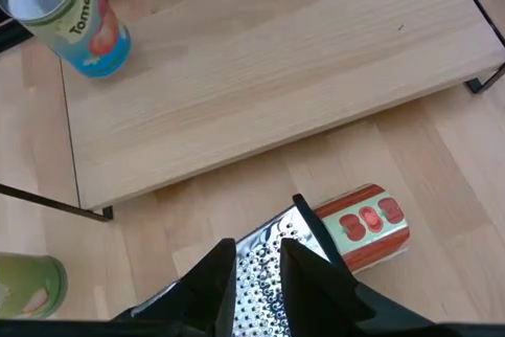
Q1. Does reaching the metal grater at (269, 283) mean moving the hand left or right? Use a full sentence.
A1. The metal grater at (269, 283) lies to the gripper's right.

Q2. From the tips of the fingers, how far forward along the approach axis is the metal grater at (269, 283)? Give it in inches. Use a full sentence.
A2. Projected onto the approach axis, the distance from the fingertips to the metal grater at (269, 283) comes to 4.5 in.

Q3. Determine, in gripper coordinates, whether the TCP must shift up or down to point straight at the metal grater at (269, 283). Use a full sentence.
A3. In the tool frame, the vertical direction toward the metal grater at (269, 283) is down.

